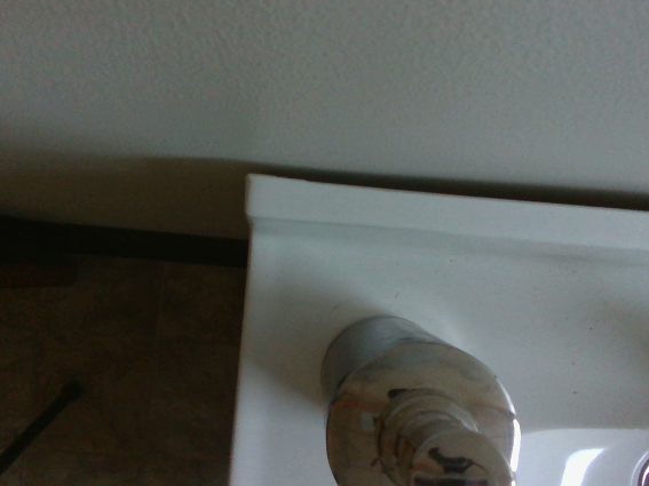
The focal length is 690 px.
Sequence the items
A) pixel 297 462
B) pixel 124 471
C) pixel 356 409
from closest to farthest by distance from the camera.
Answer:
pixel 356 409 → pixel 297 462 → pixel 124 471

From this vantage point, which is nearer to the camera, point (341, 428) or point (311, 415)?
point (341, 428)

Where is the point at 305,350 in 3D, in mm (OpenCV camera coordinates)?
(-10, 55, 355)

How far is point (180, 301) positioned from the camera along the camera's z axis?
116.3cm

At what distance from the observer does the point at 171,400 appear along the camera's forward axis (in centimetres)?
115.9

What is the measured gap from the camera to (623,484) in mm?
376

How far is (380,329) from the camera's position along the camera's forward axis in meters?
0.310

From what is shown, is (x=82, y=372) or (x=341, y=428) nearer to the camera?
(x=341, y=428)

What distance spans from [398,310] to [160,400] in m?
0.888

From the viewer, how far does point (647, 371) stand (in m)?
0.366

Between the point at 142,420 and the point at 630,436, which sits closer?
the point at 630,436

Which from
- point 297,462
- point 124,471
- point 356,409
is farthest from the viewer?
point 124,471

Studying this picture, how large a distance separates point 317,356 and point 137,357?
2.861 ft

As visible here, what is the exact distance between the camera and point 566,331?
1.190ft

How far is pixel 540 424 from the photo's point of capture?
36.7 centimetres

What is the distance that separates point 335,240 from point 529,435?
0.476 ft

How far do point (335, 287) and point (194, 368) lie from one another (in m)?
0.857

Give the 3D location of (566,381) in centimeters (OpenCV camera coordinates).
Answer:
(12.5, 7.2, 36.4)

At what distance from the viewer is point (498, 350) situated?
0.362 metres

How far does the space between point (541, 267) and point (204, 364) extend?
2.897 ft

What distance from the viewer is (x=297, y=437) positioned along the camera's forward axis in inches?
13.93

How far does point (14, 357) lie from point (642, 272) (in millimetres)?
1063

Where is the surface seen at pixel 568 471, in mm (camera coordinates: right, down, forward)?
(129, 121, 374)
